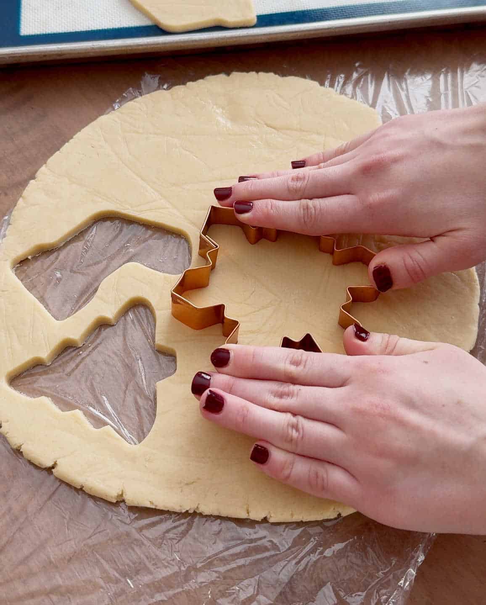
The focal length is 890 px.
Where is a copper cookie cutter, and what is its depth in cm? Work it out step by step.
Pixel: (252, 238)
Opposite edges: (180, 280), (378, 291)
Span in pixels = √((378 − 180)² + (291 − 280)²) = 198 px
True span ≈ 10.0 cm
Distance = focal length × true span / span in pixels = 890 × 10.0 / 198 = 44.9 cm
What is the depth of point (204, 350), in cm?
44.0
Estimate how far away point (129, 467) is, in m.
0.42
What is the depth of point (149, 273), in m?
0.46
